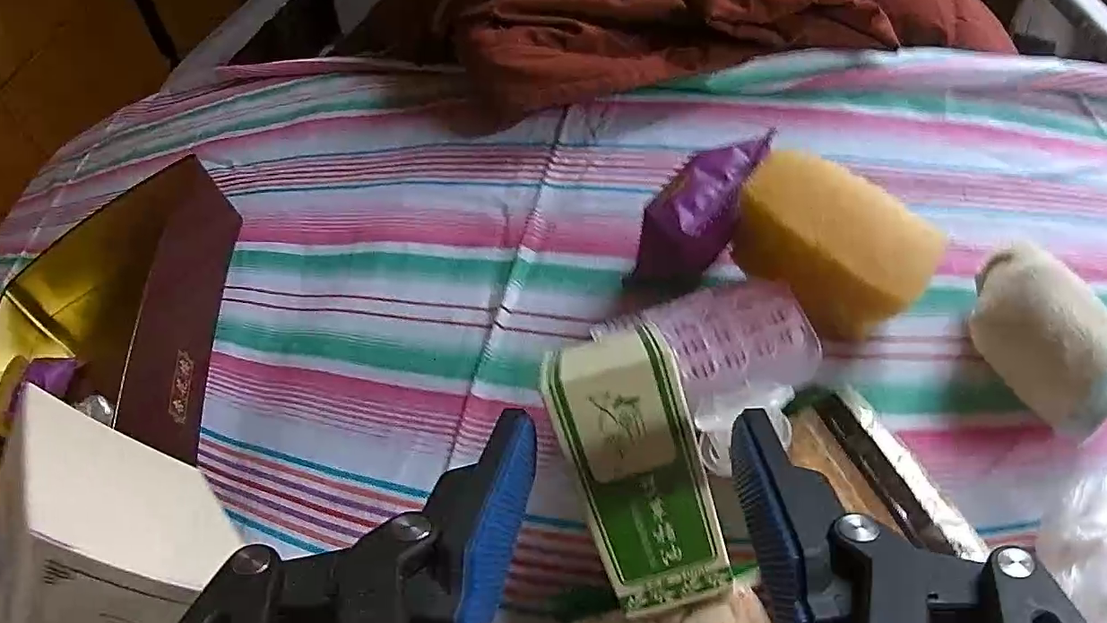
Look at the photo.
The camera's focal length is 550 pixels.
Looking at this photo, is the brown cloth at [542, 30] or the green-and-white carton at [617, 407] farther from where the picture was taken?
The brown cloth, I'd say.
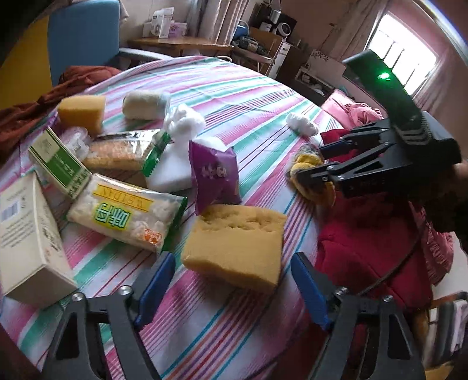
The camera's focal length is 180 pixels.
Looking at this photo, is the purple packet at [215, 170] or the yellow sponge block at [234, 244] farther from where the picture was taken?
The purple packet, I'd say.
